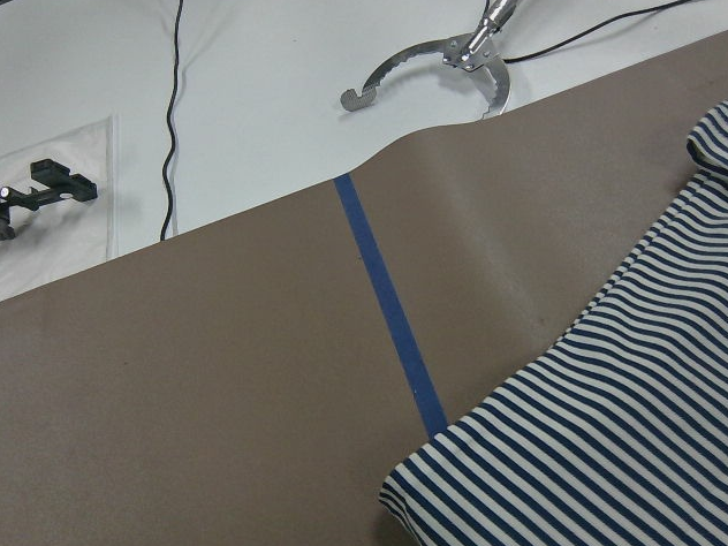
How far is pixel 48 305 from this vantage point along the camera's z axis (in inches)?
12.60

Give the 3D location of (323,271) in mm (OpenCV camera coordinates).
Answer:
(-22, -1, 291)

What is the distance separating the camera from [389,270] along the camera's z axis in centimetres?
28.2

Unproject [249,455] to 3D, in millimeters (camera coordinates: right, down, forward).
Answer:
(-53, 84, 246)

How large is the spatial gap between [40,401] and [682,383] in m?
0.308

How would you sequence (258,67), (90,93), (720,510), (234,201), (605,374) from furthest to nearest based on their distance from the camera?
(90,93)
(258,67)
(234,201)
(605,374)
(720,510)

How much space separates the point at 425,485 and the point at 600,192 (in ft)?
0.579

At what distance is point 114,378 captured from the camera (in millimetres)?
283

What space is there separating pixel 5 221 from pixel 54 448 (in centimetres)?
31.9

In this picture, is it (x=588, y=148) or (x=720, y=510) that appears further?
(x=588, y=148)

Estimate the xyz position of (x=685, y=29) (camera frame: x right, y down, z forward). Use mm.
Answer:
(293, -222, 486)

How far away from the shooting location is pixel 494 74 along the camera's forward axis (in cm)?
47.2

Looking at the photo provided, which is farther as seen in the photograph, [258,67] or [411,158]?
[258,67]

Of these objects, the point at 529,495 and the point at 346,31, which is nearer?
the point at 529,495

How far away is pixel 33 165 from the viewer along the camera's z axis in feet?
1.521

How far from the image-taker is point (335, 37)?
581 mm

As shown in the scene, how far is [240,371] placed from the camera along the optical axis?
0.270m

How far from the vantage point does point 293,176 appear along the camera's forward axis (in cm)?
48.3

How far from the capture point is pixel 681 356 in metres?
0.215

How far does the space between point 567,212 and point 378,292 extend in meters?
0.106

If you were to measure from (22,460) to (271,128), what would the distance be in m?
0.356

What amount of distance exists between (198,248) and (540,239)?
194 millimetres

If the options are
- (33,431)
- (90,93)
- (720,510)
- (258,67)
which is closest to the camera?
(720,510)
